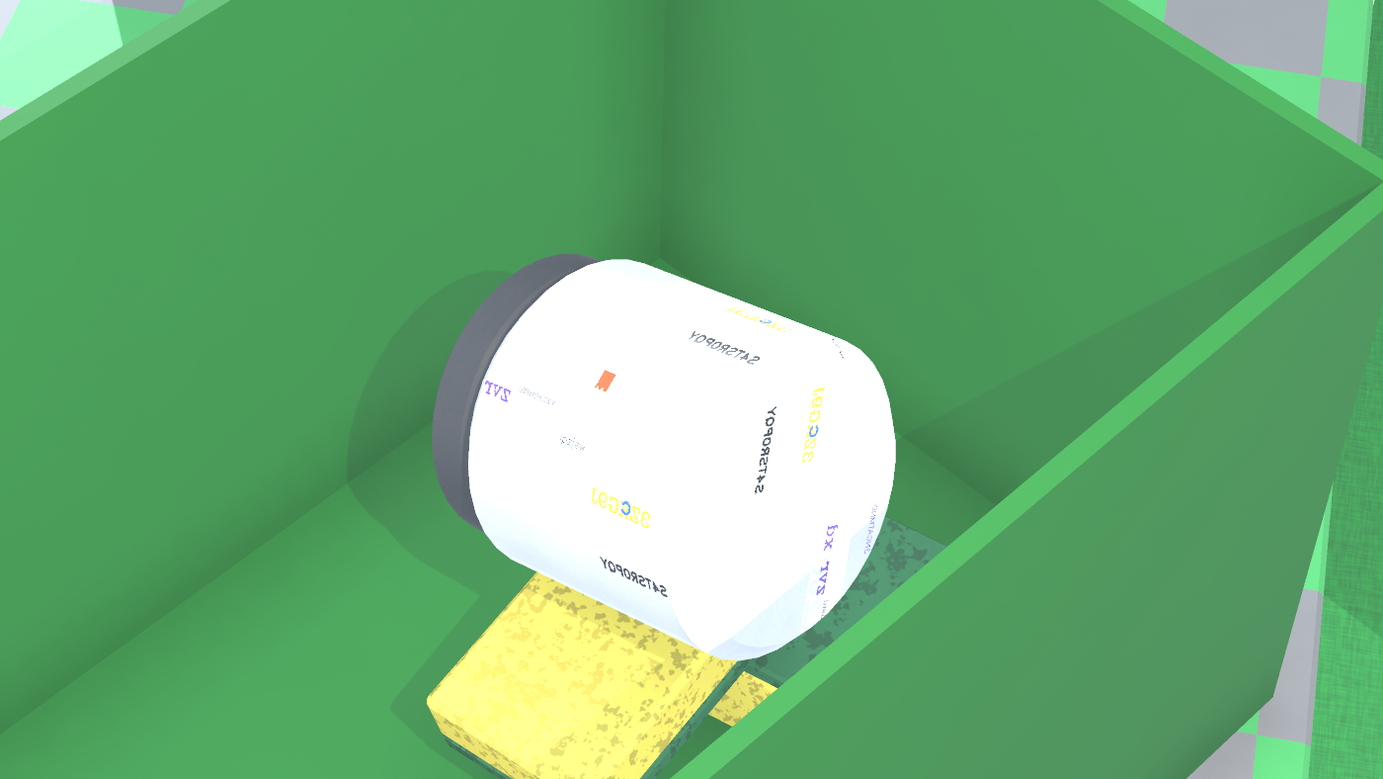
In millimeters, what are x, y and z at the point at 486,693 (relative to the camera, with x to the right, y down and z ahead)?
(-57, 84, 875)

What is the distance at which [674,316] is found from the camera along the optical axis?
0.822 m

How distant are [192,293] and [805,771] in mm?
263

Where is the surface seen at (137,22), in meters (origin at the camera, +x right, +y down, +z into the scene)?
(-0.198, -0.132, 1.127)

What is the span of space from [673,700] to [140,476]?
0.168 metres

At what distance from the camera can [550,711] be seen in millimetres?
867

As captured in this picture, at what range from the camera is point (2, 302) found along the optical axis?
31.97 inches

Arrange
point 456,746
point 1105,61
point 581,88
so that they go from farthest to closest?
point 581,88, point 456,746, point 1105,61

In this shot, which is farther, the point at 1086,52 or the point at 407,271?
the point at 407,271

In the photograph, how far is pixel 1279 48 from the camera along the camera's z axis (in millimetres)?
1131

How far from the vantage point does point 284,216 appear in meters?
0.882

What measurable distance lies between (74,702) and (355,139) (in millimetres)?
190

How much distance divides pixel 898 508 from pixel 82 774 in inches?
10.35

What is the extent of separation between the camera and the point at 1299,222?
0.809m

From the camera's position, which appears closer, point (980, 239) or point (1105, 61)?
point (1105, 61)

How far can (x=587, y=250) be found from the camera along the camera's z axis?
3.331 ft

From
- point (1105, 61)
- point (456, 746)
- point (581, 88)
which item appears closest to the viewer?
point (1105, 61)

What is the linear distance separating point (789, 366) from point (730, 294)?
0.232m

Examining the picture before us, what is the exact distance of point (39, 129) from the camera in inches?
30.90

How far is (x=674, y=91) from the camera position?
99.0 cm

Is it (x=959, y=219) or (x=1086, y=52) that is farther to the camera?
(x=959, y=219)

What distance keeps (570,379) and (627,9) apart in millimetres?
176

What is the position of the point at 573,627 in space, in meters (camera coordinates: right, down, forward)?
(-0.033, 0.067, 0.882)
